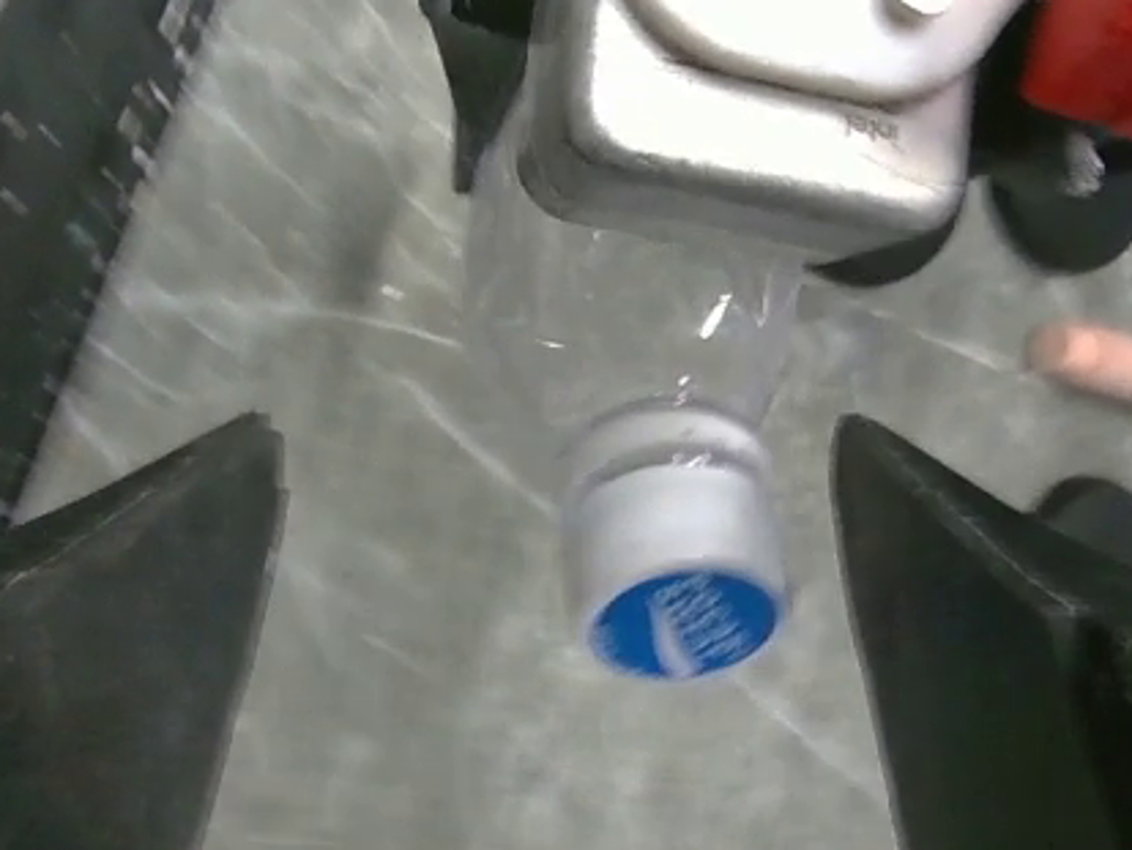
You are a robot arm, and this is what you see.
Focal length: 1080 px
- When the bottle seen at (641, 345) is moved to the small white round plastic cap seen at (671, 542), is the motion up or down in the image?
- Down.
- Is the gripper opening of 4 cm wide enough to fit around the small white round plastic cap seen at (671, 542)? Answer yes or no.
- Yes.
